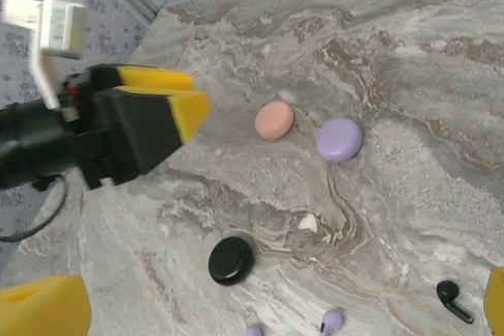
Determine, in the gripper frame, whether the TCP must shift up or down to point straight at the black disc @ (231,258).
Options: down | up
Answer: down
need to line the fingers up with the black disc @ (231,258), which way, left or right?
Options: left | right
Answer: left
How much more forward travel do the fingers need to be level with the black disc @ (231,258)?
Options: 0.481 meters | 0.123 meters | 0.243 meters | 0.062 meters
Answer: 0.243 meters
